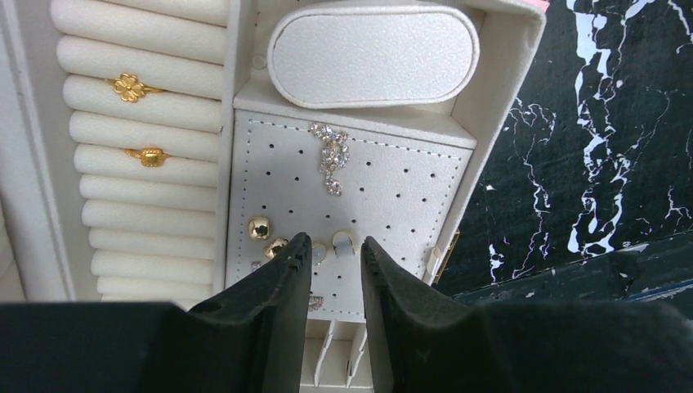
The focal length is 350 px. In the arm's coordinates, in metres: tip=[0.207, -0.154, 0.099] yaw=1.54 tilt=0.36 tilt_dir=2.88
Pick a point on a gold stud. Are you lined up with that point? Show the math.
Gold stud: pixel (258, 223)
Going straight down, the gripper lands at: (332, 225)
Error right in the image: about -0.032 m
Error up in the image: about 0.002 m
Image right, in the arm's axes = (cos(yaw), sin(yaw)) = (cos(1.54), sin(1.54)) = (0.031, 1.000)
Image up, in the arm's axes = (-sin(yaw), cos(yaw)) = (-1.000, 0.031)
Move = error right * image right + error up * image up = -0.032 * (0.031, 1.000) + 0.002 * (-1.000, 0.031) = (-0.003, -0.032) m
Target = tip + move = (0.207, -0.154) + (-0.003, -0.032) = (0.204, -0.186) m
Distance to move = sqrt((-0.003)^2 + (-0.032)^2) = 0.032 m
Lined up (within 0.02 m)? 0.032 >= 0.02, so no
